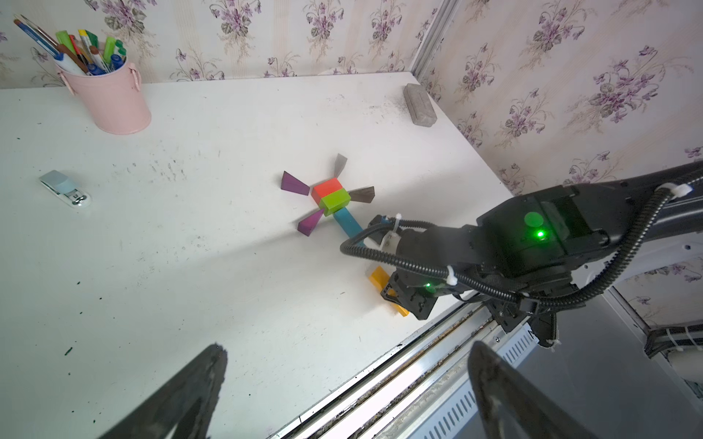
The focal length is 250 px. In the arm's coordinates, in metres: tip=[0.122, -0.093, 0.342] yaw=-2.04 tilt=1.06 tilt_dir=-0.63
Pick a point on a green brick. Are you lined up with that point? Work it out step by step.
Green brick: at (338, 198)
Where the gripper would land if lowered vertically: (286, 377)
Gap right in the image: about 0.067 m
Gap up in the image: about 0.297 m
Image right, in the arm's axes = (cos(yaw), sin(yaw)) = (cos(-2.04), sin(-2.04)) = (-0.452, -0.892)
Image up, in the arm's axes = (-sin(yaw), cos(yaw)) = (0.892, -0.452)
Move = gap right * image right + gap up * image up = 0.067 * (-0.452, -0.892) + 0.297 * (0.892, -0.452) = (0.235, -0.194) m
Goal = tip + move = (0.122, -0.093) + (0.235, -0.194) = (0.357, -0.287) m
Distance to move = sqrt(0.235^2 + (-0.194)^2) = 0.305 m
Lined up (within 0.02 m)? 0.305 >= 0.02, so no
